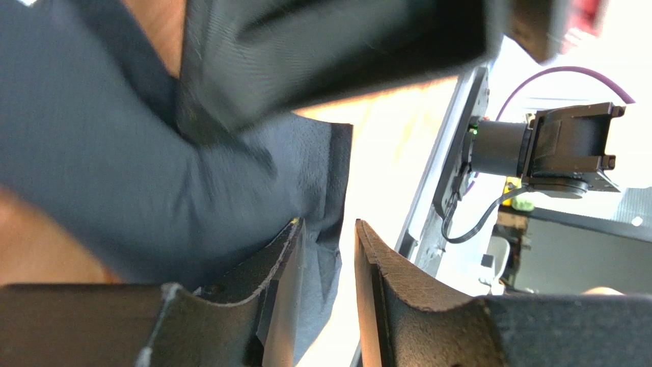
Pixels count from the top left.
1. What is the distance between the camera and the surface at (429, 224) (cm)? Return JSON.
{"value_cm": 34.7}
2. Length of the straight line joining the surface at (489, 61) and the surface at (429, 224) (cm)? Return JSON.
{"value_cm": 29.5}
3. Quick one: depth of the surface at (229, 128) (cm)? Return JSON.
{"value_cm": 8.9}
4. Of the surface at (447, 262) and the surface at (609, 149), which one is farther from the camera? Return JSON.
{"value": "surface at (447, 262)"}
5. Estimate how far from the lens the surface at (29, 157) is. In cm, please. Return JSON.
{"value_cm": 7.0}
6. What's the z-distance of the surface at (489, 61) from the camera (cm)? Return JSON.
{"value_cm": 6.8}
